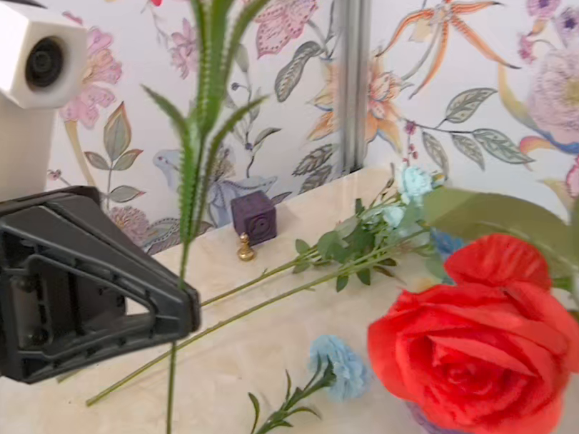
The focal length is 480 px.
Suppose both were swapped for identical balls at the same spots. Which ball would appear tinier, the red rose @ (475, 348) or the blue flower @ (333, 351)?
The blue flower
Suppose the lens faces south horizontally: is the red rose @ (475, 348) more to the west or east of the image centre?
West
